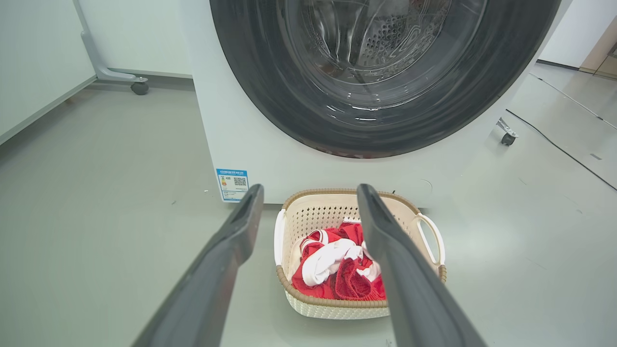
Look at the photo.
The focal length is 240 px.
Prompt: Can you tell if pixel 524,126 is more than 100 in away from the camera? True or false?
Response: False.

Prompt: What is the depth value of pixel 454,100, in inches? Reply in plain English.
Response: I'd say 16.5 in.

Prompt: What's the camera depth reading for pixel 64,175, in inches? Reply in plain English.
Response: About 25.7 in.

